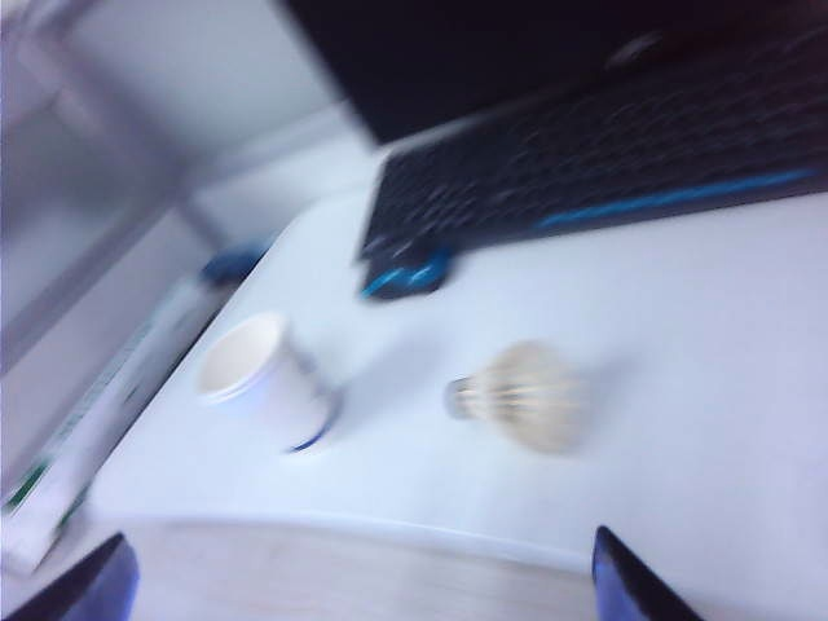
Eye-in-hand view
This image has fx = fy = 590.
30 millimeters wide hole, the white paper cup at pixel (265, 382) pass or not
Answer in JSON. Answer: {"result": false}
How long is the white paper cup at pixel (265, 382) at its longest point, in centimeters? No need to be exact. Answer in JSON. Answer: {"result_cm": 10}
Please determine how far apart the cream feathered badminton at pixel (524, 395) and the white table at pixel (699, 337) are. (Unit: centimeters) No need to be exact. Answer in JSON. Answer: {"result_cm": 10}
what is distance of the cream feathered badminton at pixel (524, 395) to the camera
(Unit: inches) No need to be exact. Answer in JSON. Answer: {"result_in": 14}
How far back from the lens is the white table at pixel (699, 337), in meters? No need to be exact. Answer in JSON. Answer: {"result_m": 0.34}
